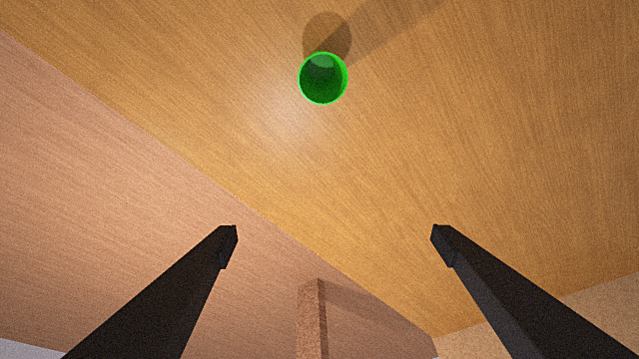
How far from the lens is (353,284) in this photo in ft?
7.938

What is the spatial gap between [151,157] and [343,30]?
150.0 centimetres

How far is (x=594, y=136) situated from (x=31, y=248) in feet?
10.365

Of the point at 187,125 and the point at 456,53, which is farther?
the point at 187,125

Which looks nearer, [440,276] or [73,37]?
[73,37]

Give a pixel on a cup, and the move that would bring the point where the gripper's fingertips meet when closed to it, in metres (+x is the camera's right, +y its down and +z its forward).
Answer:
[322,78], offset (-0.002, -0.203, 0.297)

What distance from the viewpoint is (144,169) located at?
151.6 centimetres

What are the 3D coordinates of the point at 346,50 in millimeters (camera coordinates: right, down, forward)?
(45, -213, 407)

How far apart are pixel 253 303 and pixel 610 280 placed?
2.554 metres

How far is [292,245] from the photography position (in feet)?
6.631

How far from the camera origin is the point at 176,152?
1.650 ft

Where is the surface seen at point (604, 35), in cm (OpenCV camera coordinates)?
(47.6, -24.1, 41.4)

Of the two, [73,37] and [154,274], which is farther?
[154,274]

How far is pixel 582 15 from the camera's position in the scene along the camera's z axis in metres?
0.395

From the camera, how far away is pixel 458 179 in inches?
22.94

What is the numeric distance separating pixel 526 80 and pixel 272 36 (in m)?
0.459

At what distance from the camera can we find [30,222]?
1730mm

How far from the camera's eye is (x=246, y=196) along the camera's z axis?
582 millimetres
